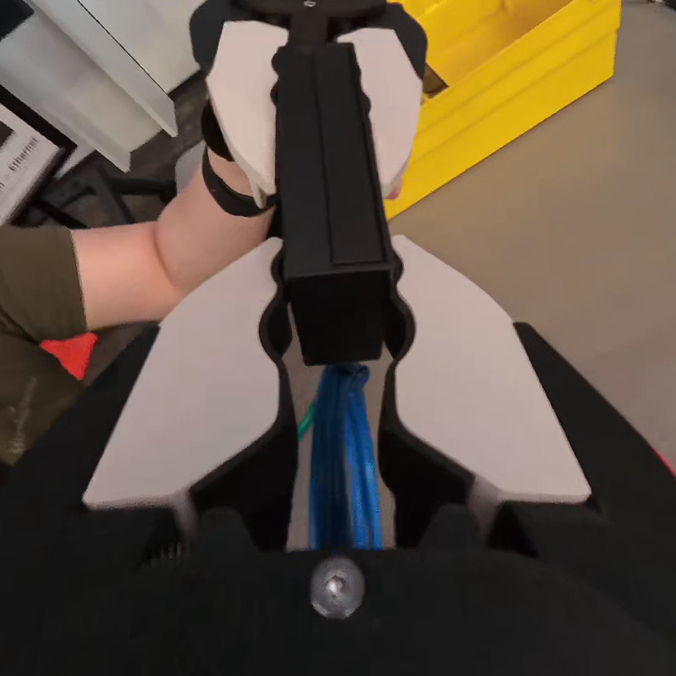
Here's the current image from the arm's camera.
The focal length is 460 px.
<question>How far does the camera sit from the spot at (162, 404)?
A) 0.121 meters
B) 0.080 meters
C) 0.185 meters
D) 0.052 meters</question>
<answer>B</answer>
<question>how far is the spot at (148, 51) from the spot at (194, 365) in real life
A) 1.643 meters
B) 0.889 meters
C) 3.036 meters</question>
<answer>C</answer>
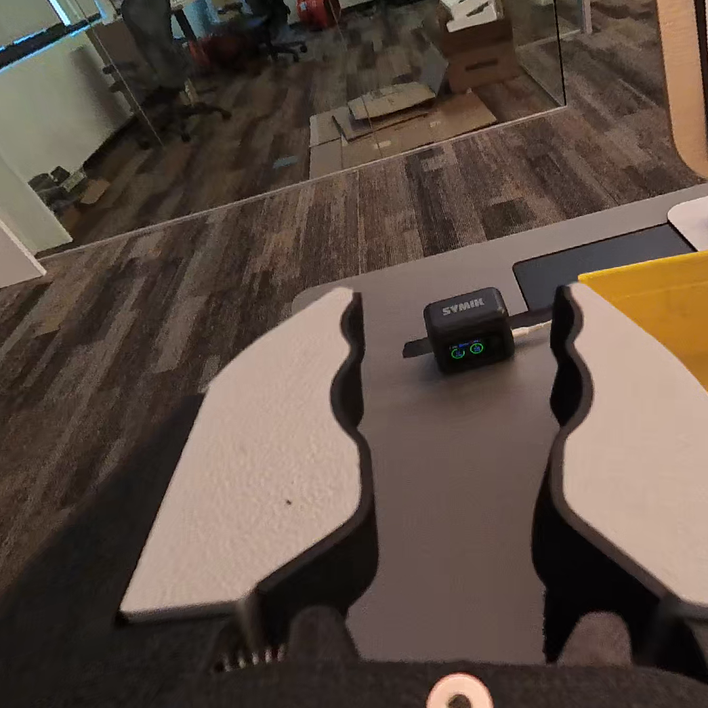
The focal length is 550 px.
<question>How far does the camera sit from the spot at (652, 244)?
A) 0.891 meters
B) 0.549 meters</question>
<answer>B</answer>
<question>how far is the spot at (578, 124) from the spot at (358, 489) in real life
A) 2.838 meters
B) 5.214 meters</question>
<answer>A</answer>
